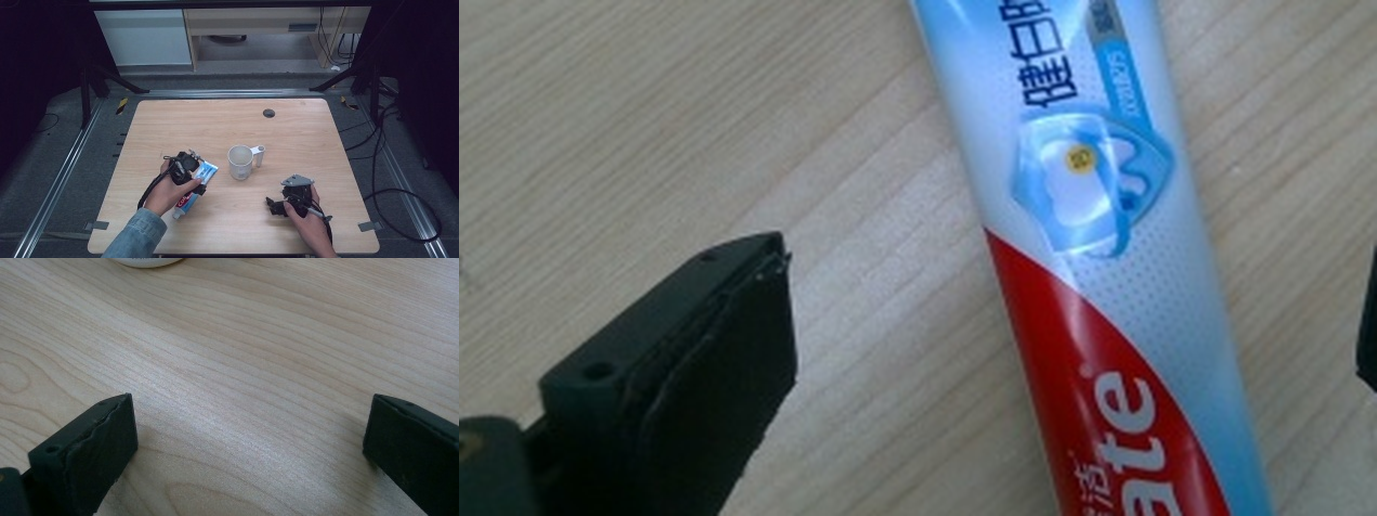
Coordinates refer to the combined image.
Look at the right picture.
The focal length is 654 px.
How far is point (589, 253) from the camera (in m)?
0.158
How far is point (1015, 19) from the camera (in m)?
0.132
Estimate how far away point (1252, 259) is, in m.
0.142
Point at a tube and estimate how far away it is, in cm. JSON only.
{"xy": [1093, 253], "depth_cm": 11.8}
